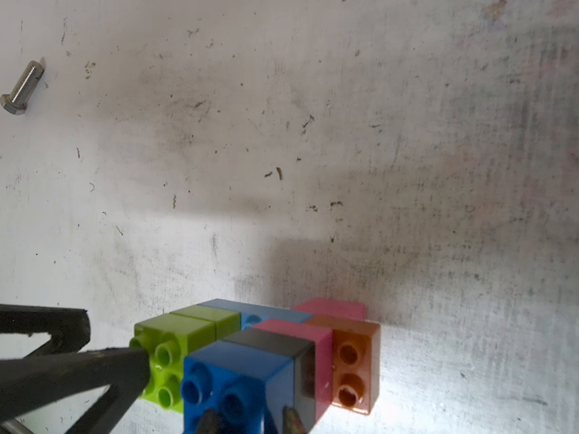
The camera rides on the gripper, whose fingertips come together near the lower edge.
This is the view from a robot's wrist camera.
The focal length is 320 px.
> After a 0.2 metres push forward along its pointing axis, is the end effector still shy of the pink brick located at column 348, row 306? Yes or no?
no
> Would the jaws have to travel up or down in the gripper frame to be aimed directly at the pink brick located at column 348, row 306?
down
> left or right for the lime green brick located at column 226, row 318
left
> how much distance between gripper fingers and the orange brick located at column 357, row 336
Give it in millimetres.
approximately 63 millimetres
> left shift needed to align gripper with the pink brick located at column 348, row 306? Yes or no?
no
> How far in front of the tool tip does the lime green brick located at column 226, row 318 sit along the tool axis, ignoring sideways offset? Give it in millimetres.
approximately 73 millimetres
